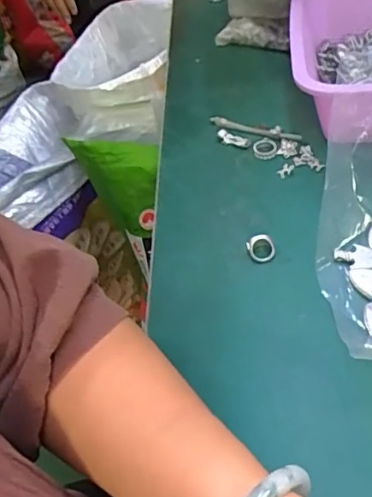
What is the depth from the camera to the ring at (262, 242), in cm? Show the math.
Edge pixels: (246, 248), (275, 248)
Real size across the view ≈ 2.4 cm
Apparent size = 275 − 246 = 29 px
Focal length ≈ 530 px
Distance from the camera = focal length × real size / apparent size = 530 × 2.4 / 29 = 43.9 cm
